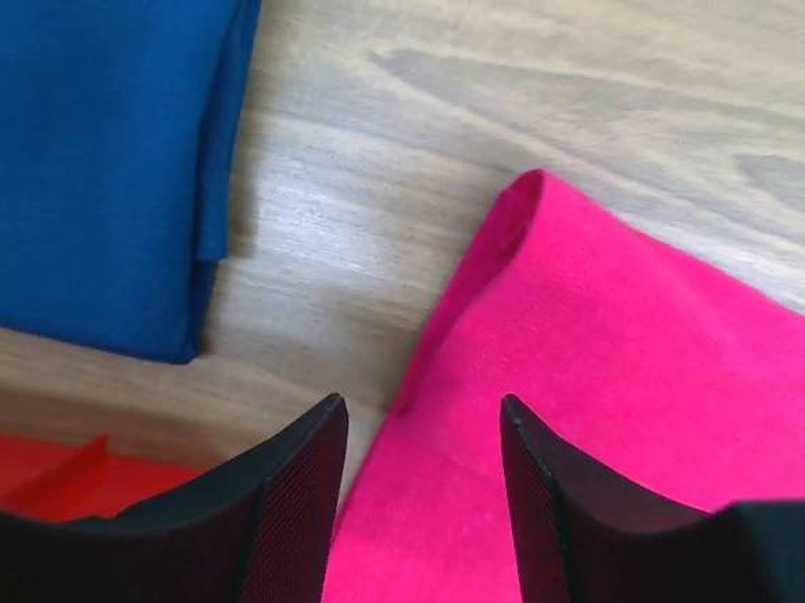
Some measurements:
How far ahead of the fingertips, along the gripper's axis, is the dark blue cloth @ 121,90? ~0.057 m
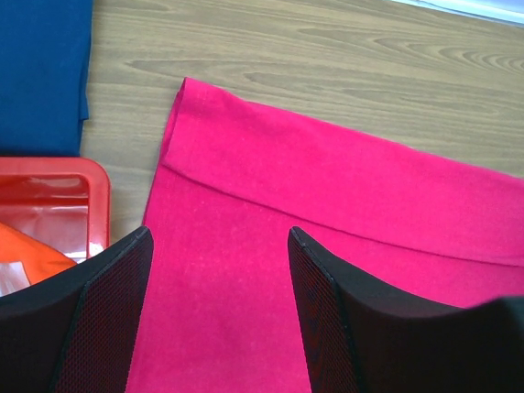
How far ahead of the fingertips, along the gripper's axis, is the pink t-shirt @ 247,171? ~0.158 m
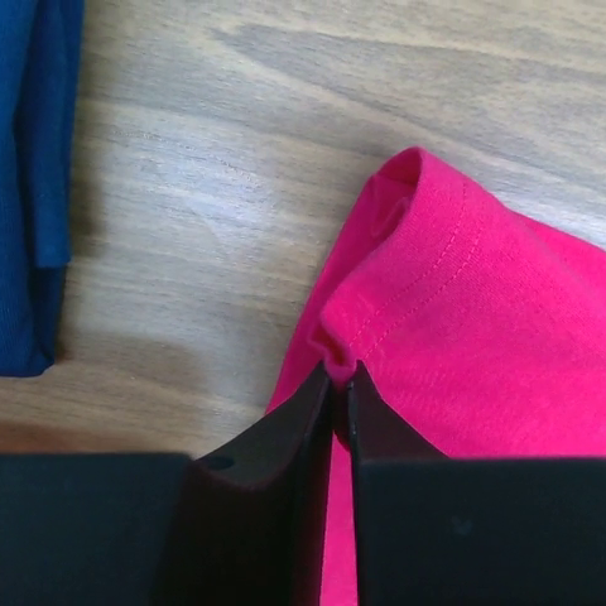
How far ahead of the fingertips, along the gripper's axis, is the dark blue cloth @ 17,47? ~0.035 m
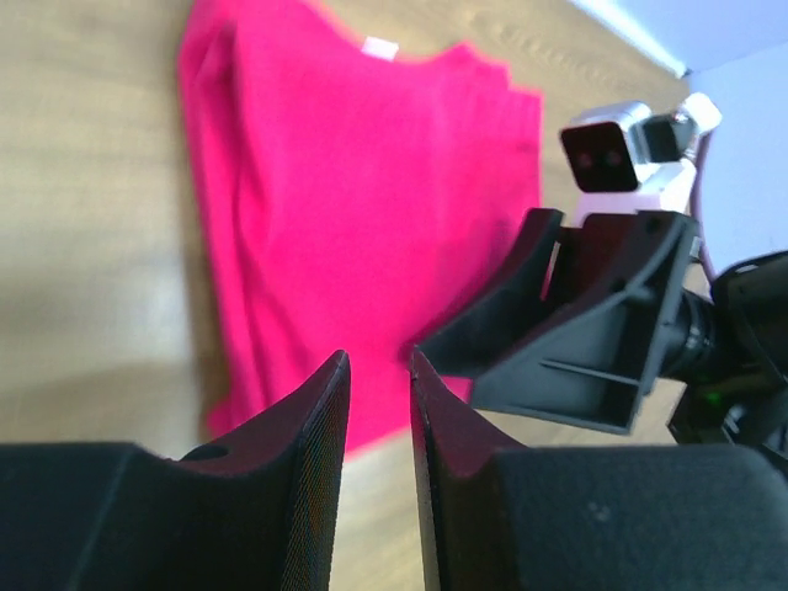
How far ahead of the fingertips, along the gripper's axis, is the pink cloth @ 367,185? ~0.128 m
